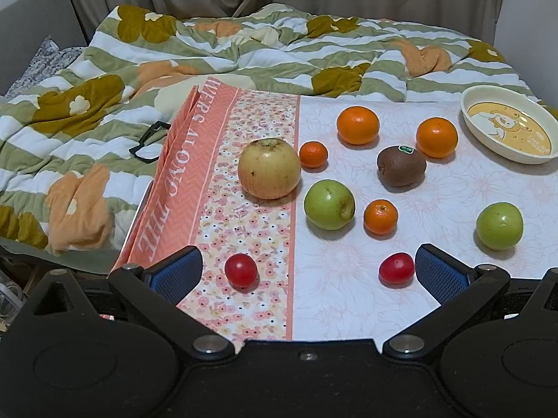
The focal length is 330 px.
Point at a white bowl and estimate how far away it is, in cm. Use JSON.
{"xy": [477, 94], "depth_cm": 53.1}
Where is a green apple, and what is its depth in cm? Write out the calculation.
Position in the image: (329, 203)
Endpoints: (311, 186), (347, 222)
Span in the image = sqrt((347 - 311)**2 + (222 - 186)**2) = 51 px
Actual span ~ 5.2 cm
Distance from the camera = focal length * actual span / span in the image = 330 * 5.2 / 51 = 33.6 cm
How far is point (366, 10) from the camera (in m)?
1.47
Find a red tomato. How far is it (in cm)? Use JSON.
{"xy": [396, 269], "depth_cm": 29.9}
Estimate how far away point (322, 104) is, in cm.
53.8
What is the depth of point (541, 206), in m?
0.37
